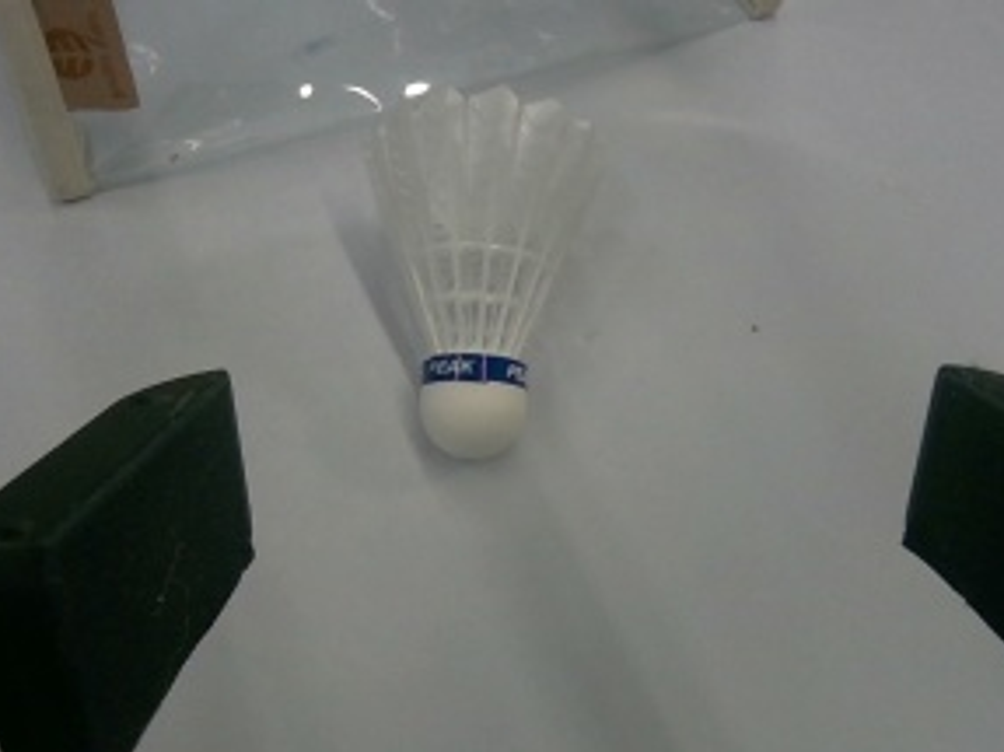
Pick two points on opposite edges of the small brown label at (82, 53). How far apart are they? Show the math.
Physical size ≈ 1.8 cm
Opposite edges: (55, 62), (122, 42)
Size in pixels = √((122 - 55)² + (62 - 42)²) = 70 px
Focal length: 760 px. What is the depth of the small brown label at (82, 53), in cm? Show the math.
Depth = focal length × physical size / size in pixels = 760 × 1.8 / 70 = 19.5 cm
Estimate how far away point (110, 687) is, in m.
0.068
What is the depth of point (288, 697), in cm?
16.7
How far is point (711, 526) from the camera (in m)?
0.192
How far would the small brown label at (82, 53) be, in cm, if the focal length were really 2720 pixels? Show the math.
Depth = focal length × physical size / size in pixels = 2720 × 1.8 / 70 = 69.9 cm
